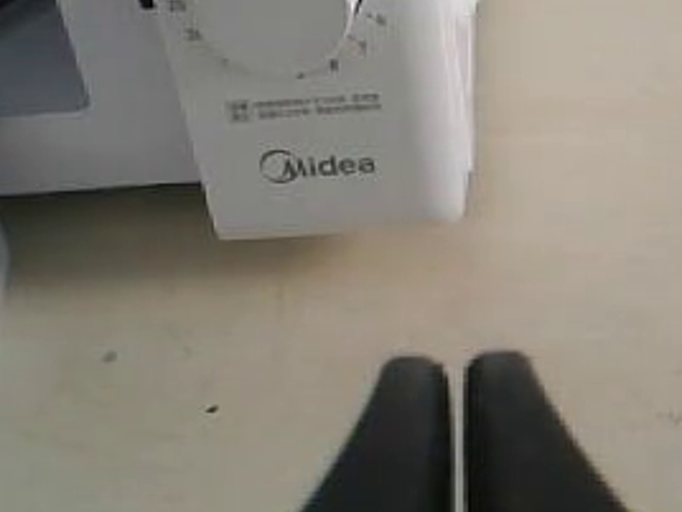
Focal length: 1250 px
> In this picture, how far from the camera is the point at (47, 391), in metres?
0.387 metres
> What's the range from the camera to the point at (522, 301), in metres?
0.389 metres
> What's the camera's distance to the point at (133, 312), in metres?
0.408 metres
> For this image, determine the depth of the point at (138, 421). (in metres)
0.373 metres
> Find the distance between the point at (133, 312) and the point at (395, 1). (in metres)
0.134 metres
> How far back from the lens is the point at (133, 304), in metres?
0.412 metres
> From the viewpoint of this shot, is the point at (525, 256) under 0.2 metres away? True or false?
false
